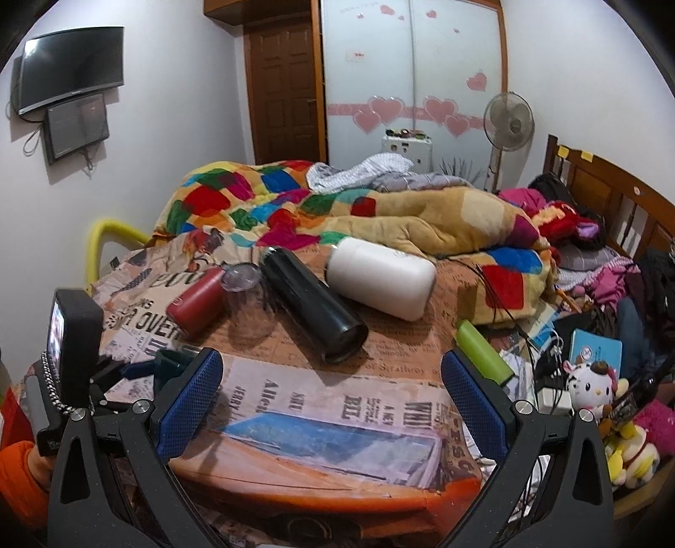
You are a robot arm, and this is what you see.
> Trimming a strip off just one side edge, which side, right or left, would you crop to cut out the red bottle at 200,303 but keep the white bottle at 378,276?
Left
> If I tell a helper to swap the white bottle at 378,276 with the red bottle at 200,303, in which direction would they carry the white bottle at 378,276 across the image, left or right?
Left
